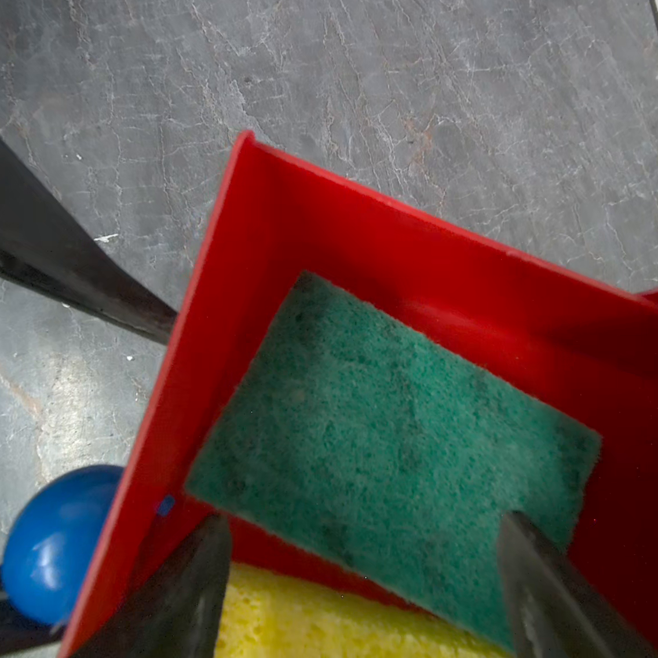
1. Could you tell me how far to the left or right the yellow sponge is from the fingers? Give it in centimetres.
2.2 cm left
2. Which vertical adjustment, up or down in the camera picture, aims the jaws straight at the yellow sponge?
down
